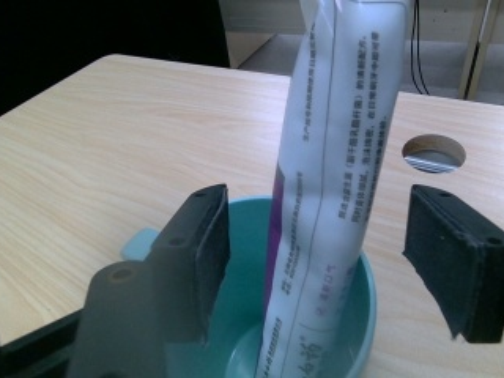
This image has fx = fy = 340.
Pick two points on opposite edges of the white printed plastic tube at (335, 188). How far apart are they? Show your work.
True size: about 2.5 cm
Opposite edges: (277, 177), (372, 196)
Size in pixels = sqrt((372 - 277)^2 + (196 - 177)^2) = 97 px
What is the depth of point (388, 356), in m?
0.185
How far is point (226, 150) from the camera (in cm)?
34.0
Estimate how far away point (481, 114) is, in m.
0.316
